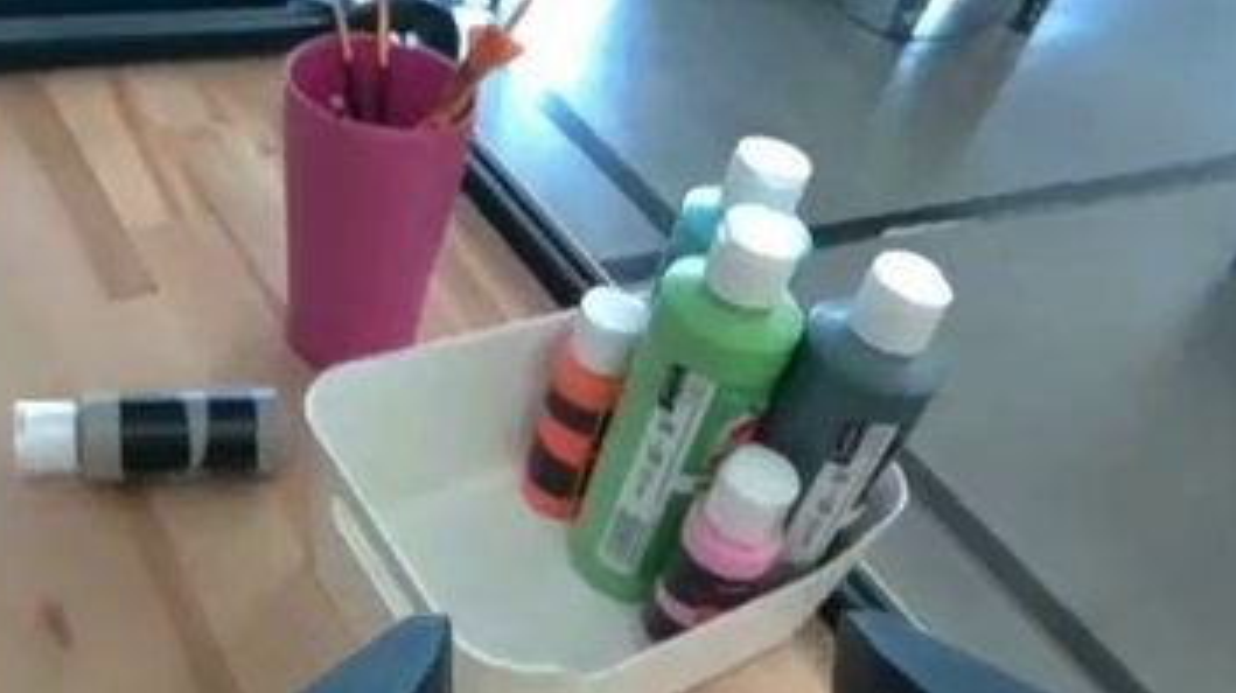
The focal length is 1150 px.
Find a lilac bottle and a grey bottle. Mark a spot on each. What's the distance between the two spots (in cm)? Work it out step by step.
Lilac bottle: at (733, 523), depth: about 37.8 cm
Grey bottle: at (859, 386), depth: about 36.7 cm
Offset in the image plane: about 5.9 cm
Depth offset = 37.8 - 36.7 = 1.1 cm
Distance = sqrt(offset in the image plane^2 + depth offset^2) = sqrt(5.9^2 + 1.1^2) = 6.0 cm
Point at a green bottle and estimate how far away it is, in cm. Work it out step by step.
Pixel: (719, 344)
Opposite edges: (630, 372), (752, 433)
Span in pixels = sqrt((752 - 630)^2 + (433 - 372)^2) = 136 px
Actual span: about 4.6 cm
Depth = focal length * actual span / span in pixels = 1150 * 4.6 / 136 = 38.9 cm
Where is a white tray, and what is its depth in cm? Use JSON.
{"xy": [439, 544], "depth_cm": 45.5}
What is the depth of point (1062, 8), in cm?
368.4
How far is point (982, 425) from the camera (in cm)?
205.1
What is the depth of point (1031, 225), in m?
2.614
